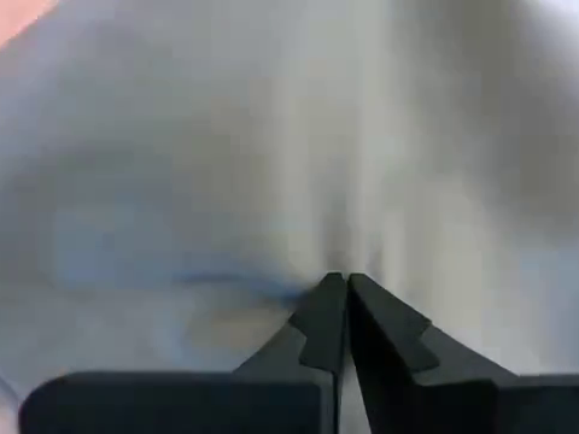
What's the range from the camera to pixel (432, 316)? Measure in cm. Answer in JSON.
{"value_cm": 11.1}
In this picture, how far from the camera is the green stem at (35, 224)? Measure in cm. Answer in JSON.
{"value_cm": null}
